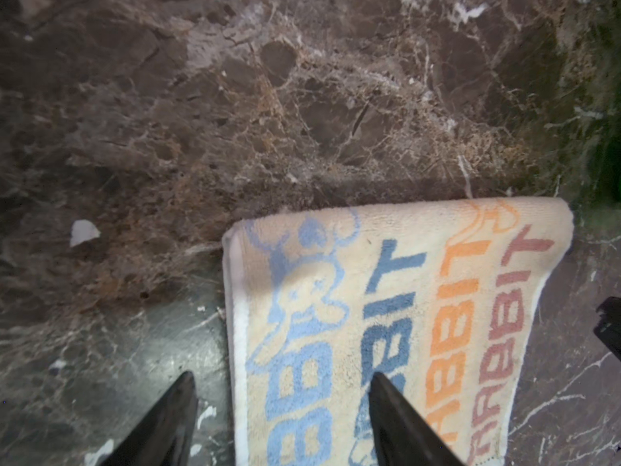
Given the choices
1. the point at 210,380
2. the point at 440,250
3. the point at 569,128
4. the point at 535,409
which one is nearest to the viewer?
the point at 210,380

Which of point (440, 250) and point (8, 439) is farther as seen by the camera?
point (440, 250)

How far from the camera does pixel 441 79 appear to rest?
0.16 metres

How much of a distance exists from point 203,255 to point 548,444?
1.568 ft

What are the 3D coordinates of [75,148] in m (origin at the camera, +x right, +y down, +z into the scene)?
(-0.084, -0.028, 0.087)

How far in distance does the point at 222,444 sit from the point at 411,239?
0.14 m

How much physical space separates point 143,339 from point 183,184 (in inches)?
2.60

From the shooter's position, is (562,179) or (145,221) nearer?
(145,221)

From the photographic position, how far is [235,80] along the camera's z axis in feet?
0.36

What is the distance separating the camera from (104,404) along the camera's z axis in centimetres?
10.7

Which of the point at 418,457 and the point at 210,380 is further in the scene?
the point at 210,380

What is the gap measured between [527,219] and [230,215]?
0.20 meters

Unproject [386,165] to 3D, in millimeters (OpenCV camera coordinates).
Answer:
(41, -35, 156)

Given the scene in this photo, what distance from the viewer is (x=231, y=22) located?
0.341 ft

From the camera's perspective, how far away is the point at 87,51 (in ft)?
0.27

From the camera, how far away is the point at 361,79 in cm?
13.8

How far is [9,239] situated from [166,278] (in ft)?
0.17

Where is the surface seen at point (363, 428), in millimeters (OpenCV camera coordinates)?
(33, 118, 178)

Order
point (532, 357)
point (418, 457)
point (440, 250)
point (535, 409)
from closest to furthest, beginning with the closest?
point (418, 457) → point (440, 250) → point (532, 357) → point (535, 409)

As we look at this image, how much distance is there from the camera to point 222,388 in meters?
0.13

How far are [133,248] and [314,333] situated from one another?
9.5 centimetres

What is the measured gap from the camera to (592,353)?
1.190ft

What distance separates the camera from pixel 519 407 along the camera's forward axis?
0.30m
